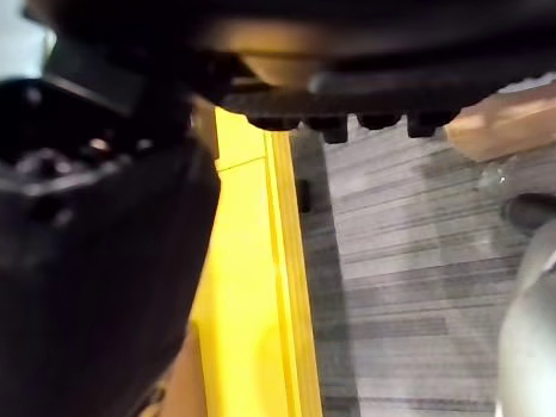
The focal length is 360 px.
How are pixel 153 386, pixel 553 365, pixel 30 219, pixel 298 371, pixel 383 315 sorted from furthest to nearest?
pixel 383 315 → pixel 298 371 → pixel 553 365 → pixel 153 386 → pixel 30 219

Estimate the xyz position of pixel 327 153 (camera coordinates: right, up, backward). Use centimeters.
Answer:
(10.7, 11.8, -76.7)

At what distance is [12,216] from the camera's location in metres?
0.042

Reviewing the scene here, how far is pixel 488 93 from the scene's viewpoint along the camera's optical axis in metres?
0.066

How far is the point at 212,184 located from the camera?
2.60 inches

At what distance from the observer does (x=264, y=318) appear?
0.595 meters

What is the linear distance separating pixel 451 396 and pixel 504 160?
1.354 feet

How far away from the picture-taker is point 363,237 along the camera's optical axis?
0.714 m

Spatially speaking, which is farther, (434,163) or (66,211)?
(434,163)

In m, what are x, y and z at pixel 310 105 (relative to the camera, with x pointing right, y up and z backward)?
(0.006, 0.019, -0.066)

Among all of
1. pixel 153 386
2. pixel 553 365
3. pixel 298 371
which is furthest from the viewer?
pixel 298 371

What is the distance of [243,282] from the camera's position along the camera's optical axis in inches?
24.41

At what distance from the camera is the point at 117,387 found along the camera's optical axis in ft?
0.176

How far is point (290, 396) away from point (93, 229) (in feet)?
1.953

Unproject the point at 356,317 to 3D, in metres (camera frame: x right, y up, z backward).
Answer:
(0.157, -0.219, -0.722)

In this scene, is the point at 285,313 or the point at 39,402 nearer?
the point at 39,402

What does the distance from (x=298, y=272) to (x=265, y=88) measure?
0.566 m

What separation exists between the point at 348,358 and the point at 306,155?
1.412ft

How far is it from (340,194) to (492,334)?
365 millimetres

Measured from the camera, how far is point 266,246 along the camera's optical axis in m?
0.592

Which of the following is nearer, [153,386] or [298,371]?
[153,386]

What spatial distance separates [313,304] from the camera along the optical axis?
781mm

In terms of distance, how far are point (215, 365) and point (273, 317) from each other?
158mm
